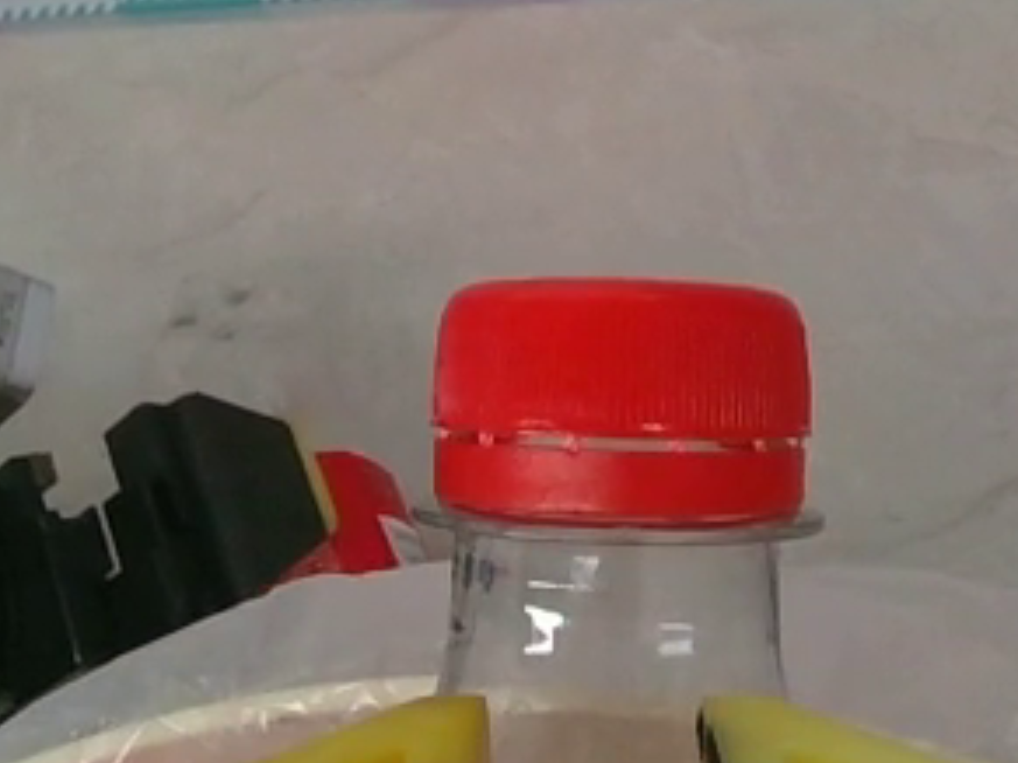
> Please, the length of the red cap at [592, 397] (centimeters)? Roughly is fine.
3 centimeters
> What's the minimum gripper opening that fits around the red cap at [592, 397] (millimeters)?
16 millimeters
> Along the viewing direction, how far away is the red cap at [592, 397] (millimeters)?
95 millimeters
